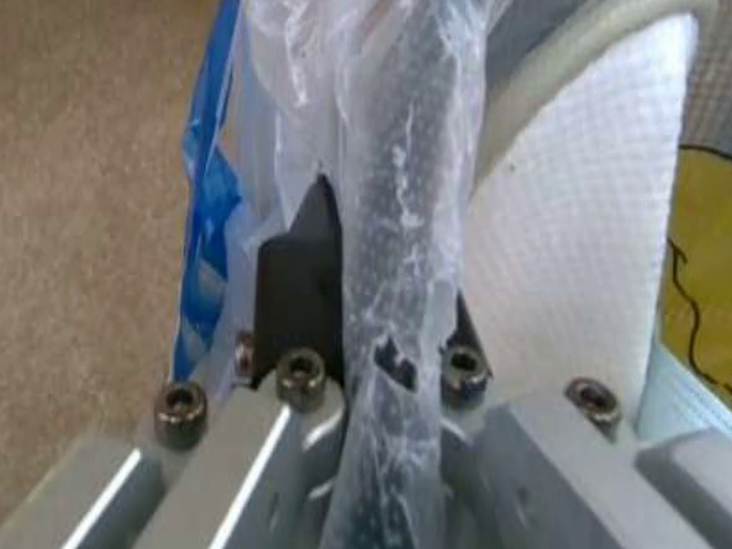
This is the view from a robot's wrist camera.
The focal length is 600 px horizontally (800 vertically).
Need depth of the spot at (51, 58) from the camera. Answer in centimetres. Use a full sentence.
The camera is separated from the spot at (51, 58) by 53.6 cm.

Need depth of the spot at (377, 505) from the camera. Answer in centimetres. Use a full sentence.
The camera is separated from the spot at (377, 505) by 9.3 cm.

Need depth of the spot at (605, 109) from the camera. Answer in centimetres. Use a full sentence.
The camera is separated from the spot at (605, 109) by 16.2 cm.

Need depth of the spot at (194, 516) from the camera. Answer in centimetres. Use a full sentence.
The camera is separated from the spot at (194, 516) by 7.4 cm.

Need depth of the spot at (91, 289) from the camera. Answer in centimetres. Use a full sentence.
The camera is separated from the spot at (91, 289) by 45.5 cm.

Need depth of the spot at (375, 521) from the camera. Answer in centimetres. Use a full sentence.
The camera is separated from the spot at (375, 521) by 9.2 cm.

